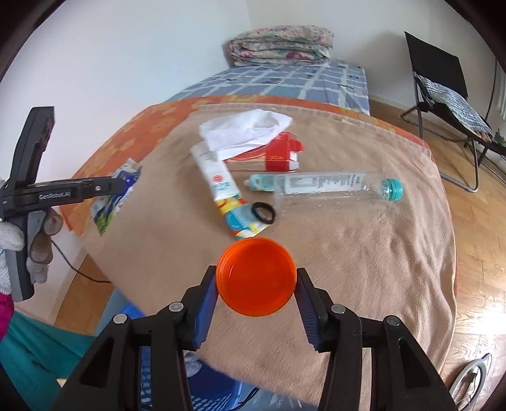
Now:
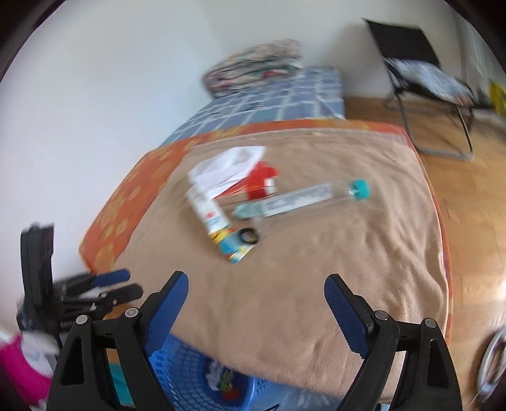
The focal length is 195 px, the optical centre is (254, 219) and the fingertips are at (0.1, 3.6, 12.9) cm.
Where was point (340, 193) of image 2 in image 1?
[370, 188]
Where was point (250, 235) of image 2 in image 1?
[264, 211]
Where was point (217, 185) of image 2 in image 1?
[231, 146]
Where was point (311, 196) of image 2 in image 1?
[340, 183]
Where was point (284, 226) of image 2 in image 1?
[306, 210]
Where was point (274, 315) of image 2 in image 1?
[285, 314]
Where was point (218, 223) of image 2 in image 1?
[227, 190]
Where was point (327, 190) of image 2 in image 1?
[358, 181]
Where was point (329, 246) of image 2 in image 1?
[354, 243]
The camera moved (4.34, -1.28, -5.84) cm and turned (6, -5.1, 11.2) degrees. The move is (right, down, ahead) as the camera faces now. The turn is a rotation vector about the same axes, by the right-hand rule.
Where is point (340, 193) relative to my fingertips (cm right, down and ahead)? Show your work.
Same point in image 1: (370, 188)
Lens distortion: too large to triangulate
Depth by eye ≈ 31.4 cm
Right of the camera ≈ 14.9 cm
Down from the camera ≈ -4.5 cm
Offset = (right, down, depth) − fingertips = (14.9, -4.5, 31.4) − (0.1, 3.6, 12.9) = (14.8, -8.1, 18.5) cm
Between the fingers? no
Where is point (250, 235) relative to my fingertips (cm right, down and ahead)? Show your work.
Same point in image 1: (264, 211)
Lens distortion: small
With the camera's turn undone = (264, 211) rotated by (-6, 5.1, -11.2) degrees = (282, 228)
Parallax in x = 282 − 250 = 32 px
Pixels from centre = 282 − 254 = 28 px
Depth = (focal length × move right − pixels from centre × move ahead) ÷ parallax = (195 × 4.34 − 28 × (-5.84)) ÷ 32 = (846.3 − (-163.52)) ÷ 32 = 1009.82 ÷ 32 = 31.6 cm
Right of the camera = (x − centre x) × depth ÷ focal length = (250 − 254) × 31.6 ÷ 195 = -0.6 cm
Down from the camera = (y − centre y) × depth ÷ focal length = (235 − 219) × 31.6 ÷ 195 = 2.6 cm
Offset = (right, down, depth) − fingertips = (-0.6, 2.6, 31.6) − (0.1, 3.6, 12.9) = (-0.7, -1.0, 18.7) cm
Between the fingers? no
